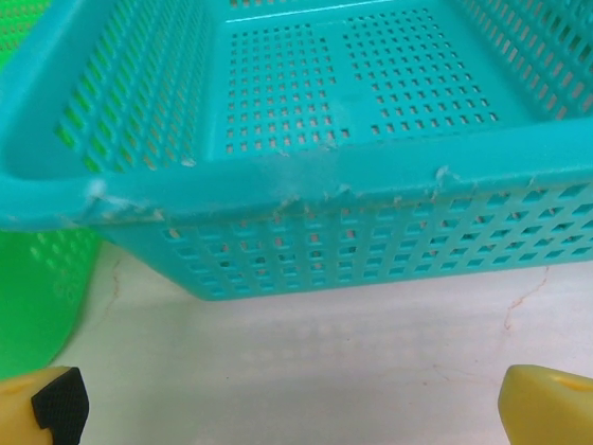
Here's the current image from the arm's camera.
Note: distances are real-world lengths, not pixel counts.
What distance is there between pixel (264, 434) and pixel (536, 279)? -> 13.2cm
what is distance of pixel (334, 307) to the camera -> 18.4cm
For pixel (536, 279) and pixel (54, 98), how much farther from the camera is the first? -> 5.0cm
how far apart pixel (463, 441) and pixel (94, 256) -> 18.6cm
